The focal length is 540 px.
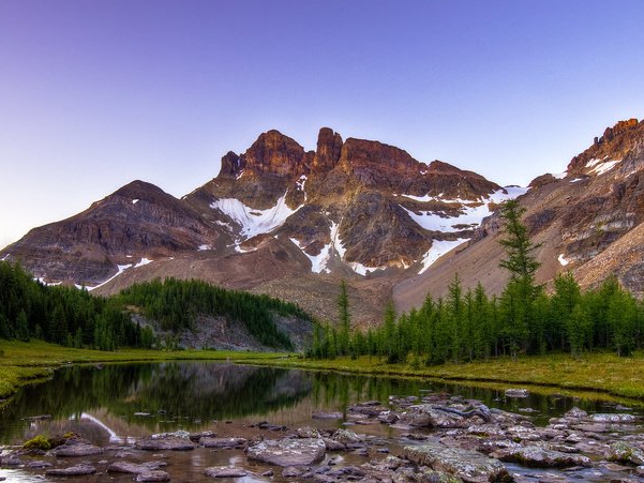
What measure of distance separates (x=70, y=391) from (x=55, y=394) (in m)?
3.97

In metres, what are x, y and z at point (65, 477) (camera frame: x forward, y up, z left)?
(21.74, -10.08, 10.95)

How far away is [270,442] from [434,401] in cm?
2984

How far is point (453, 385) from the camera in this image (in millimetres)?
74777

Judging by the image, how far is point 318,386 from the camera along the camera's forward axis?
77620mm

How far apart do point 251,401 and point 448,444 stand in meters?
30.7

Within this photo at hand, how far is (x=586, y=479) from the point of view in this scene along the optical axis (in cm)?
2333

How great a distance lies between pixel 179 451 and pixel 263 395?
117 ft

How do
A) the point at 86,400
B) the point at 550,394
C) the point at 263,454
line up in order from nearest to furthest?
the point at 263,454 → the point at 86,400 → the point at 550,394

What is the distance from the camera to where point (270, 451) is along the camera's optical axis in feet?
89.5

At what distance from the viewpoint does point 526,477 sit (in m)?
23.7

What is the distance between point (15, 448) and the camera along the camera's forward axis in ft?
87.4

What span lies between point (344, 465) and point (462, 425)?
15.4 m

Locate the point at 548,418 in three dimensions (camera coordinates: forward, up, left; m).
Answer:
(42.16, -13.77, -17.36)

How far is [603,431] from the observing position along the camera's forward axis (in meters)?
36.0

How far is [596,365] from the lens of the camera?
254 ft

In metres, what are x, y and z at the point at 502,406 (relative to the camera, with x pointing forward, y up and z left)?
(50.73, -15.53, -16.69)

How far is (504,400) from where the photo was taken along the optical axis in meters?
56.3

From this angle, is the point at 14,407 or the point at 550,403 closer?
the point at 14,407

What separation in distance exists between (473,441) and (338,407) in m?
21.5

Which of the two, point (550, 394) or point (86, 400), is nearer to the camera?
point (86, 400)

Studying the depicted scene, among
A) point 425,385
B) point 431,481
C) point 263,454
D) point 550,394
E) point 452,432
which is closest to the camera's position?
point 431,481
